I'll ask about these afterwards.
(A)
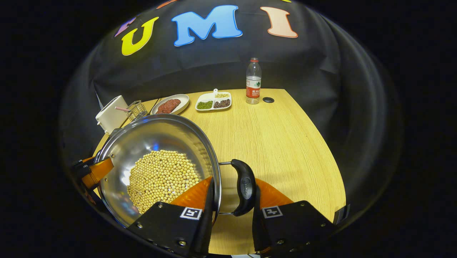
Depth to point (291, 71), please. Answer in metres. 0.490 meters
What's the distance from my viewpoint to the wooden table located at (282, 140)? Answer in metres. 0.325 meters
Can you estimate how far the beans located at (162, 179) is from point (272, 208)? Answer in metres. 0.192 meters
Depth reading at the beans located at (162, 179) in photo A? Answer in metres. 0.171 meters
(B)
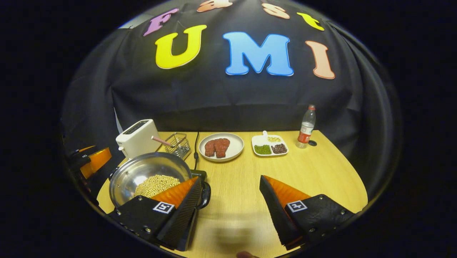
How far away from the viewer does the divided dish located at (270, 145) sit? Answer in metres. 0.506 meters
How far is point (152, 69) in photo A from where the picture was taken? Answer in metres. 0.470 meters
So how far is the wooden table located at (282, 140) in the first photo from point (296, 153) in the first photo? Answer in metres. 0.068 meters
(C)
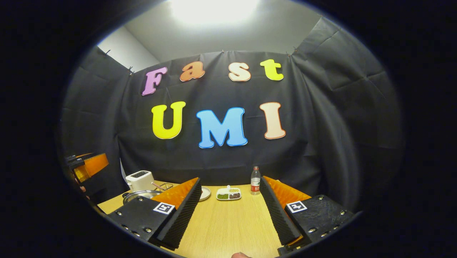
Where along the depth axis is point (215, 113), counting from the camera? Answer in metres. 0.835 meters
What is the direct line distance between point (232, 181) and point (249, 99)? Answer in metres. 0.721 meters
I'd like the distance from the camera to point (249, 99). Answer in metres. 0.837 meters
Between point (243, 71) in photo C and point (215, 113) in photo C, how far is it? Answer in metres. 0.492 meters
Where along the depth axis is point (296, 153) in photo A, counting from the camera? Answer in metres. 0.281 meters
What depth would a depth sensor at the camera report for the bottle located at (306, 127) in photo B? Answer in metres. 0.427 meters
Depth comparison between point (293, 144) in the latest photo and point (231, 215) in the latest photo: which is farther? Point (293, 144) in the latest photo
